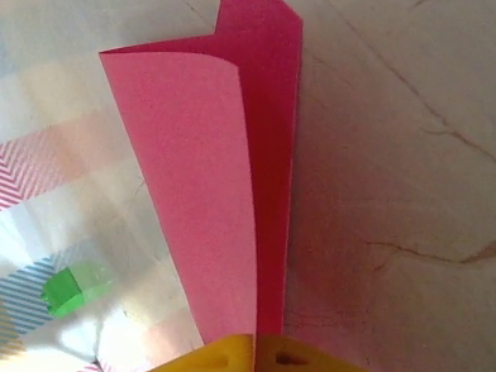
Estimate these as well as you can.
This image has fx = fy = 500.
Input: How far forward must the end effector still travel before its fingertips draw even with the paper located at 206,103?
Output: 2.7cm.
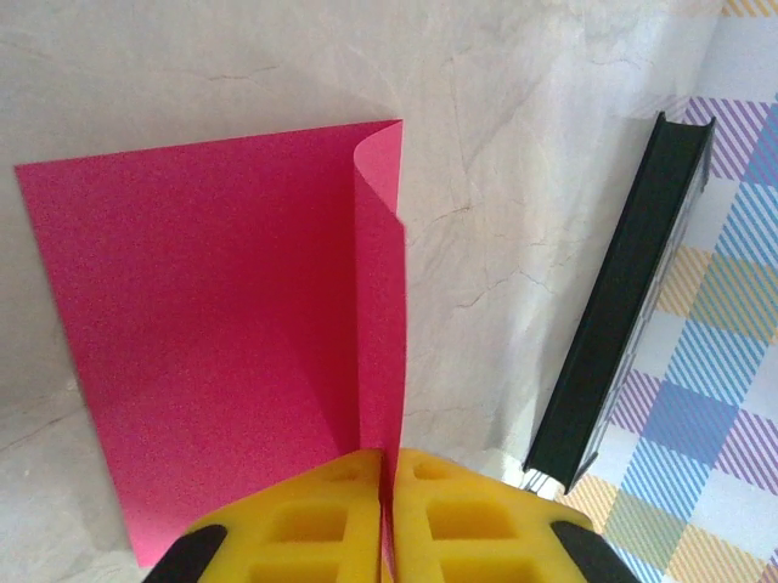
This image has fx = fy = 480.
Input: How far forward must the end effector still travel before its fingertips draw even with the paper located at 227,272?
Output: 2.8cm.
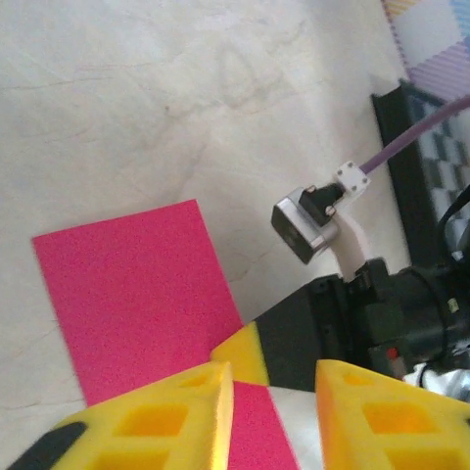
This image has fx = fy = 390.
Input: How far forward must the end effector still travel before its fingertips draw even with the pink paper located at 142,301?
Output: 11.3cm.
